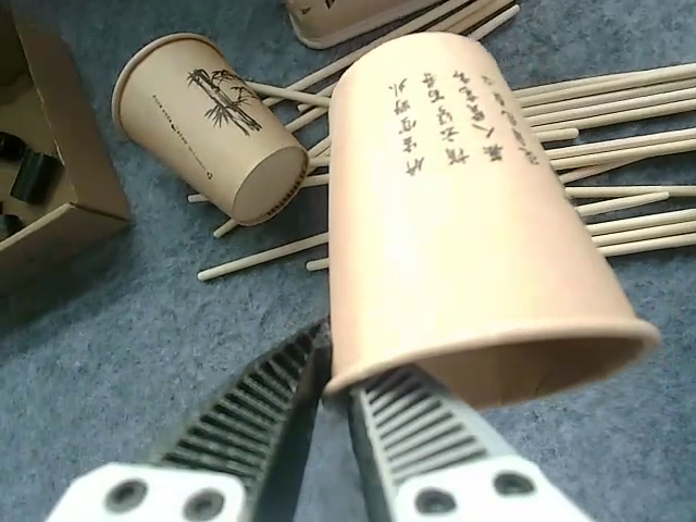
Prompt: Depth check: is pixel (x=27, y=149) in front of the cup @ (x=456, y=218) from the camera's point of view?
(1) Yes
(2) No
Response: 2

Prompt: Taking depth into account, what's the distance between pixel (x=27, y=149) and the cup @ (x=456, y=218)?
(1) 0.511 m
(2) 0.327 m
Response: 2

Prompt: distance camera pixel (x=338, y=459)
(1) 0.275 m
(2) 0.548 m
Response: 1

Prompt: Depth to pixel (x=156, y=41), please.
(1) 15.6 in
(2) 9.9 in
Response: 2

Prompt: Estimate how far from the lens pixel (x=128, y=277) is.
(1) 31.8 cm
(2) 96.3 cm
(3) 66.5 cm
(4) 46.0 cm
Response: 1

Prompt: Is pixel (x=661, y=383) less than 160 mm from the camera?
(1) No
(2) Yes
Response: 1

